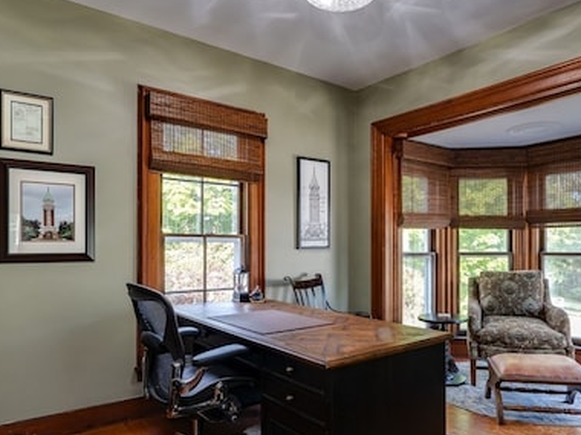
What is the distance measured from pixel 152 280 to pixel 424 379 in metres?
2.05

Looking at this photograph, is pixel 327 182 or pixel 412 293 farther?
pixel 412 293

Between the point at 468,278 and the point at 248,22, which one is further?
the point at 468,278

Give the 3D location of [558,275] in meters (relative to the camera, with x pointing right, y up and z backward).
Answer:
(3.07, -0.67, -4.62)

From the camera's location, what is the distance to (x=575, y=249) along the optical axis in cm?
449

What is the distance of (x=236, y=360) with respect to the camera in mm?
2194

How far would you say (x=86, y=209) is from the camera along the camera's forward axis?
292 centimetres

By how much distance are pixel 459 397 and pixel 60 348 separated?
2.96m

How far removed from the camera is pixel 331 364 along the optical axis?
5.05 feet

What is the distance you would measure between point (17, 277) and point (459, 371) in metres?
3.69

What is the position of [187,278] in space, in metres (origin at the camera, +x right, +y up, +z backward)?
(-0.79, -0.48, -3.33)

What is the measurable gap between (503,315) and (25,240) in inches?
158

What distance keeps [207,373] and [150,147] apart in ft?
5.79

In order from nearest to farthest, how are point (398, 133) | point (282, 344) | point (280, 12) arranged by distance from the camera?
point (282, 344) → point (280, 12) → point (398, 133)

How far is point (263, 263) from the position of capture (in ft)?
11.9

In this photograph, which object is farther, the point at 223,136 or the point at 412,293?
the point at 412,293

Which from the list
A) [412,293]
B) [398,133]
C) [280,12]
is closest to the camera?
[280,12]

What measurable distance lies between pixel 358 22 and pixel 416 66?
880 millimetres

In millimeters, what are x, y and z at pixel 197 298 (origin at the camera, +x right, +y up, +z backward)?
(-713, -647, -3356)

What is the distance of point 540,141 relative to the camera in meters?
4.77

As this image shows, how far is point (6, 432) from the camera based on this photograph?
2.55m

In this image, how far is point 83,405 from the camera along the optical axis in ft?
9.18

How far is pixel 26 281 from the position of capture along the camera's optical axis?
8.88 ft
